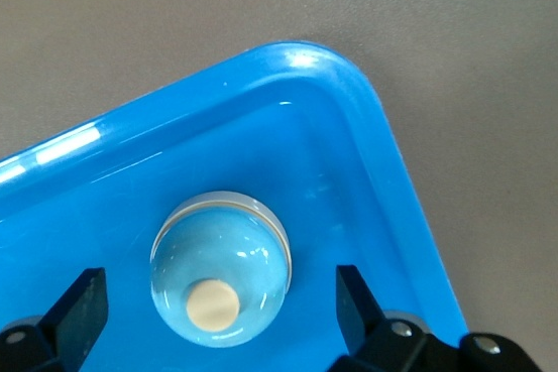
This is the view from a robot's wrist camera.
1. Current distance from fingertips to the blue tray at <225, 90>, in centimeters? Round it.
8
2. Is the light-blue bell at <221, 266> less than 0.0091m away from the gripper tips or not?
nope
